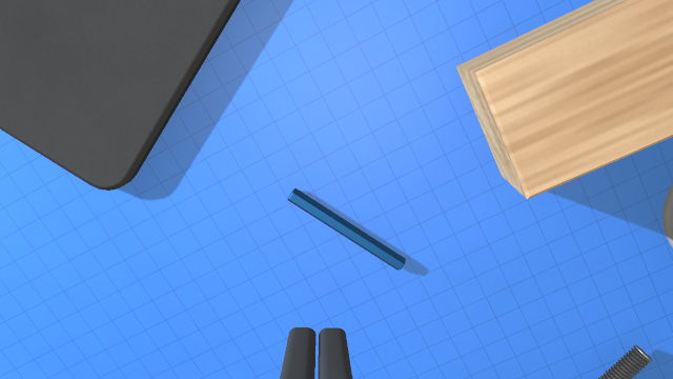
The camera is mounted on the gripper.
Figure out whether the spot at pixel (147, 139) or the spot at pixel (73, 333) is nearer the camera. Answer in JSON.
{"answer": "spot at pixel (147, 139)"}
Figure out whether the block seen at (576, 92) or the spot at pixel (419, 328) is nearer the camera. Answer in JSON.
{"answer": "block seen at (576, 92)"}
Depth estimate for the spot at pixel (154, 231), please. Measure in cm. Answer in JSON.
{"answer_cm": 20.3}
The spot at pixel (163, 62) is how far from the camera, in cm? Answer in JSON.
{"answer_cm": 17.8}
